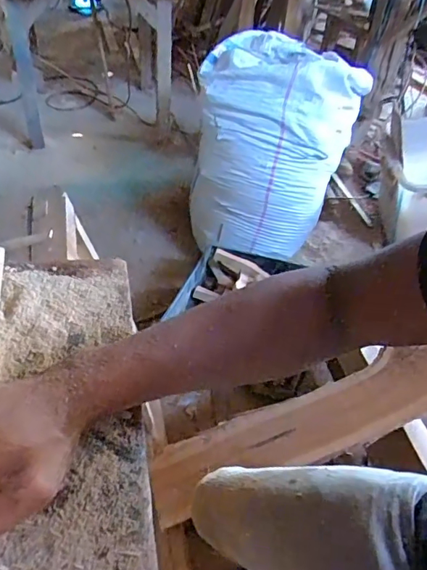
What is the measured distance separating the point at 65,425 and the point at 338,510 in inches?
16.34

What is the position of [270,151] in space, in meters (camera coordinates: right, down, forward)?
(0.162, -0.376, 1.363)

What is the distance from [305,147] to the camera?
1.35m

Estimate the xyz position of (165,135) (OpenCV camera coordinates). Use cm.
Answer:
(-20.0, -62.3, 201.0)

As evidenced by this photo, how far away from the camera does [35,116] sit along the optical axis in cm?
203.7

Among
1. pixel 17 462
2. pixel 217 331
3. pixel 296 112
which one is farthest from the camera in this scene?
pixel 296 112

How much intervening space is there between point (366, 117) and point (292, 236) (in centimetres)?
81.6

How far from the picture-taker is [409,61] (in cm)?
177.3

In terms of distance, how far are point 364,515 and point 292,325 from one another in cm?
32.6

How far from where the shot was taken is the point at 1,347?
42.8 cm

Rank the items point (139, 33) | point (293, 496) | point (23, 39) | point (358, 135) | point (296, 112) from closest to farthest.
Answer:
point (293, 496)
point (296, 112)
point (23, 39)
point (358, 135)
point (139, 33)

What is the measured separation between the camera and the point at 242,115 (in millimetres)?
1324

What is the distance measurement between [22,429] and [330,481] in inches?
18.09

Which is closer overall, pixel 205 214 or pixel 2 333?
pixel 2 333

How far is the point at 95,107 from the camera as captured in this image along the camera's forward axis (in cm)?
245.3

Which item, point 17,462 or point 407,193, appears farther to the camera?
point 407,193

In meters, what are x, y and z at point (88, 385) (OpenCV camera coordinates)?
(-0.090, 0.072, 0.347)

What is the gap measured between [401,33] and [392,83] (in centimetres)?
27.7

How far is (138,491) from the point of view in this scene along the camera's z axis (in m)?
0.36

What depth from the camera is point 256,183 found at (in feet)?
4.70

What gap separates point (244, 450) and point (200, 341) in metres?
0.72

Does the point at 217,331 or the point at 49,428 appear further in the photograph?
the point at 217,331

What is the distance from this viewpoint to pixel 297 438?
102.9 centimetres
